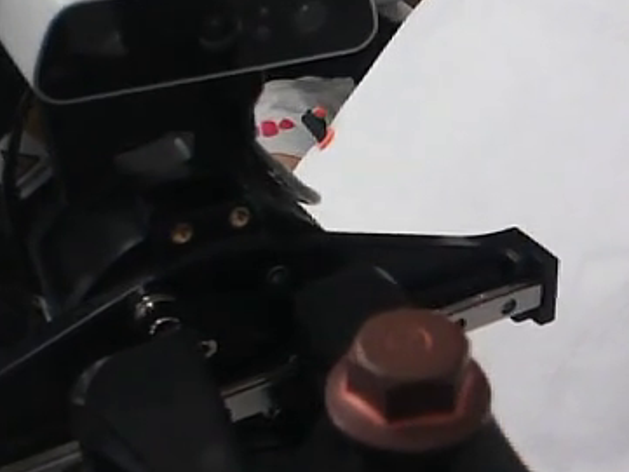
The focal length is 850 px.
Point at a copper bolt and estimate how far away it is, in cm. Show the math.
Position in the image: (406, 391)
Opposite edges: (328, 380), (486, 380)
Span in the image = 486 - 328 = 158 px
Physical span ≈ 2.0 cm
Depth = focal length * physical span / span in the image = 850 * 2.0 / 158 = 10.8 cm
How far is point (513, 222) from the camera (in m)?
0.463
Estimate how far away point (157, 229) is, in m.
0.171
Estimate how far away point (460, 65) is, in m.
0.598
